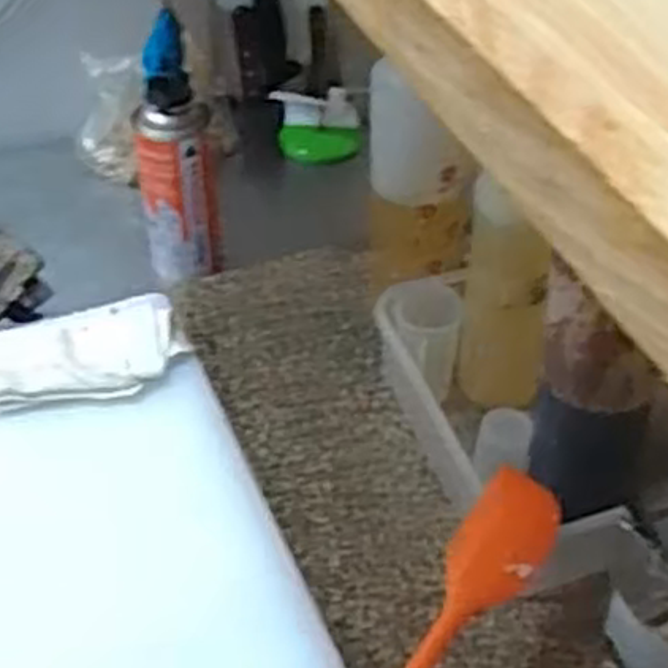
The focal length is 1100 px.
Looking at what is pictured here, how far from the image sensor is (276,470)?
32.70 inches

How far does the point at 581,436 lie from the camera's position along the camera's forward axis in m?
0.746

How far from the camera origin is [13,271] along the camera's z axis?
39.75 inches

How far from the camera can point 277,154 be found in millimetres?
1219

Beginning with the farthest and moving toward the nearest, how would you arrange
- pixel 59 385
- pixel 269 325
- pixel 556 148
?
pixel 269 325 > pixel 59 385 > pixel 556 148

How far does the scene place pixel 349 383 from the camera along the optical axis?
0.902 m

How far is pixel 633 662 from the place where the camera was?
26.31 inches

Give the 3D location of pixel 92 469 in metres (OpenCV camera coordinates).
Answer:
(-0.180, 0.101, 0.838)

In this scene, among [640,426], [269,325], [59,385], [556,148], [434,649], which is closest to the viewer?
[556,148]

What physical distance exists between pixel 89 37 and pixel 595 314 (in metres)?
0.665

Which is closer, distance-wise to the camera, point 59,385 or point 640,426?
point 640,426

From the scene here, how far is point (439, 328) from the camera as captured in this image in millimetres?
821

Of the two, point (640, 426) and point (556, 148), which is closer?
point (556, 148)

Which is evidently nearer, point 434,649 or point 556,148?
point 556,148

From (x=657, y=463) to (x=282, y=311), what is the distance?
1.234ft

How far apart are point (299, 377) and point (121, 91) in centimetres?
40.3

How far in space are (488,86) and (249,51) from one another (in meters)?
1.171

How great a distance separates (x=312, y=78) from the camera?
1.263 m

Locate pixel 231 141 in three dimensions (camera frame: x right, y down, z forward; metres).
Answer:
(-0.114, -0.217, 1.230)

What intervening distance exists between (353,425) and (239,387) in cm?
10.3

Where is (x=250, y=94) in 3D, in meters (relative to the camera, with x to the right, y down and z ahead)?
(-0.101, -0.295, 1.339)

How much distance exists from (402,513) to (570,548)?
12.2cm

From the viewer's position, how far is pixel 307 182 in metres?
1.213
